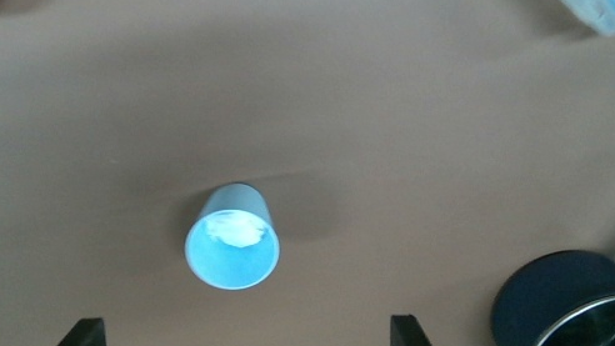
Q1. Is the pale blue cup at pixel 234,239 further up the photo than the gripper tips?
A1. yes

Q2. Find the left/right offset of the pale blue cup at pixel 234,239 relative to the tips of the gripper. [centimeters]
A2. 3.2 centimeters to the left

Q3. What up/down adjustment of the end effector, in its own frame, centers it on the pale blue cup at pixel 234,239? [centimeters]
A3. 6.4 centimeters down

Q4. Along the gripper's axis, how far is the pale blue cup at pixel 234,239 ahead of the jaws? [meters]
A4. approx. 0.297 meters

